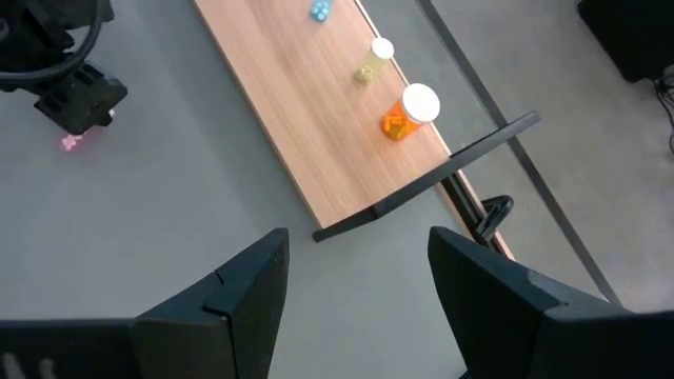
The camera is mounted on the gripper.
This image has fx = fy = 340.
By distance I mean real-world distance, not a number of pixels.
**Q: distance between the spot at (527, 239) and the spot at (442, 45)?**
In the real scene, the spot at (527, 239) and the spot at (442, 45) are separated by 97.8 cm, point to point.

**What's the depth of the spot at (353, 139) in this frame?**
The distance from the camera to the spot at (353, 139) is 40.7 cm.

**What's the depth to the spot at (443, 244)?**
The distance between the lens and the spot at (443, 244) is 9.4 cm.

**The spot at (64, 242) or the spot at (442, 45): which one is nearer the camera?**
Comparing the spot at (64, 242) with the spot at (442, 45), the nearer to the camera is the spot at (64, 242).

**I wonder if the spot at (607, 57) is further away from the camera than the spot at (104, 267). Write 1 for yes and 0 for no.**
1

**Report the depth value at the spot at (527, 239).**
The spot at (527, 239) appears at a camera distance of 149.3 cm.

